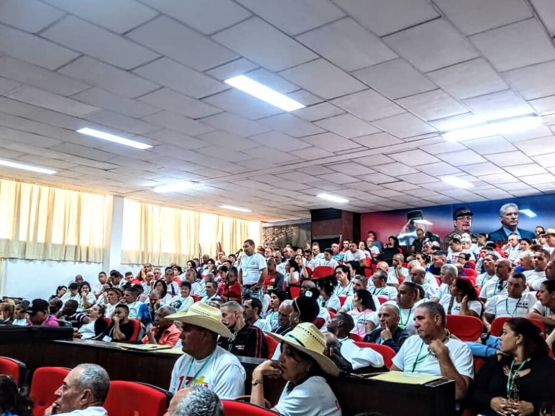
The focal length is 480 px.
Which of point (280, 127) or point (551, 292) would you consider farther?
point (280, 127)

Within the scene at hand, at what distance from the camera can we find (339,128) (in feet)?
22.4

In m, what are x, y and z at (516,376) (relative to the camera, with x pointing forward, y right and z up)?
(2.43, 1.20, -0.85)

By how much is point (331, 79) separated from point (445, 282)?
2874mm

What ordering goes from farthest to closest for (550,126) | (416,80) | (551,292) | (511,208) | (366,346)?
(511,208)
(550,126)
(416,80)
(551,292)
(366,346)

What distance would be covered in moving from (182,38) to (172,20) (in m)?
0.30

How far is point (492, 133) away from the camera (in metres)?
6.95

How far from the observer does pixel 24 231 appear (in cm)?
1090

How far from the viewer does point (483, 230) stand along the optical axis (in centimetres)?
1238

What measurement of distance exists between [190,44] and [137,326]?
3171 mm

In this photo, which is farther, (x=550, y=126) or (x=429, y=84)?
(x=550, y=126)

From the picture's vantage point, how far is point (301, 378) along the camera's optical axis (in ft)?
7.33

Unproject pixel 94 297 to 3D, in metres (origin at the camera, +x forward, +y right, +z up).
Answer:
(9.68, -3.68, -1.80)

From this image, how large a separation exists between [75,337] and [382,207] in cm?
1012

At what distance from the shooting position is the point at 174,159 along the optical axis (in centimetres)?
857

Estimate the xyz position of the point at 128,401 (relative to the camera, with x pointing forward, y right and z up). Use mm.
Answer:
(2281, -707, -922)

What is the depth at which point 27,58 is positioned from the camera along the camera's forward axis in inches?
189

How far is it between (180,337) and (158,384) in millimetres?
614

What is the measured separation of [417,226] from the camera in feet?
43.9

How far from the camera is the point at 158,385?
315cm

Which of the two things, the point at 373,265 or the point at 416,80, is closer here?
the point at 416,80

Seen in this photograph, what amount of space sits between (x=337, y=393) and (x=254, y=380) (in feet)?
1.37

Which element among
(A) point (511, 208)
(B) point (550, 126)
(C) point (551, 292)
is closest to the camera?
(C) point (551, 292)
